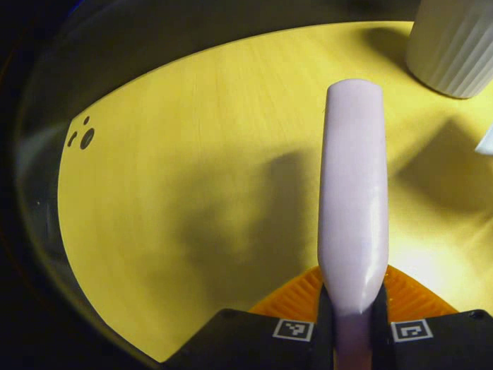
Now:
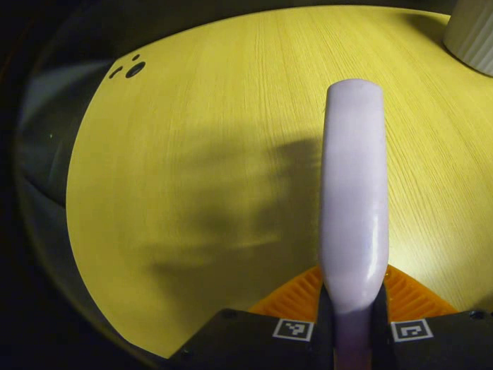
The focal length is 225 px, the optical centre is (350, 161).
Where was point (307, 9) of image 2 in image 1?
[247, 40]
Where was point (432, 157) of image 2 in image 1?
[396, 225]
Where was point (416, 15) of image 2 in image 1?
[373, 28]
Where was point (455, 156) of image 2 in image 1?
[424, 217]
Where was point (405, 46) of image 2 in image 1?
[359, 75]
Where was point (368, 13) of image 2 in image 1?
[316, 35]
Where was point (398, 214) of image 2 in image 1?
hidden
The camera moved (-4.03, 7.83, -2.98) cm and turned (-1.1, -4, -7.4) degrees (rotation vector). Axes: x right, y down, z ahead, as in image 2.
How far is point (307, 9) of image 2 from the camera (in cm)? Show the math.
Match in image 1: (247, 40)
Lens distortion: too large to triangulate
Depth by eye ≈ 35.6 cm
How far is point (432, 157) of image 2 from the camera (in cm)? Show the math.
Match in image 1: (396, 225)
Lens distortion: too large to triangulate
Depth by eye ≈ 23.8 cm
